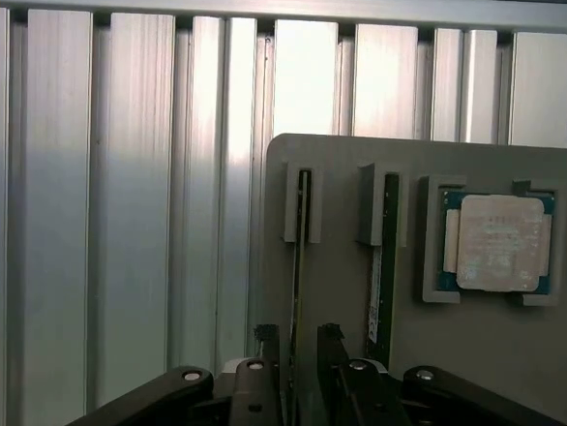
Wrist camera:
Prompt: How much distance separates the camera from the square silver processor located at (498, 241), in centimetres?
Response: Close to 17.0 cm.

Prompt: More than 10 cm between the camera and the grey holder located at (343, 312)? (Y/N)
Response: Y.

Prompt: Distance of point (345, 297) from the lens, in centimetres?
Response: Looks like 18.1 cm.

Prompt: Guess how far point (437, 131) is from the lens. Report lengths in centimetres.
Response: Looks like 19.1 cm.

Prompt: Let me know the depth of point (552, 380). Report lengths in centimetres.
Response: Its depth is about 18.5 cm.

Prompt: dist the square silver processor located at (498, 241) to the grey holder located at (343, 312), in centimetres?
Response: I'd say 7.7 cm.

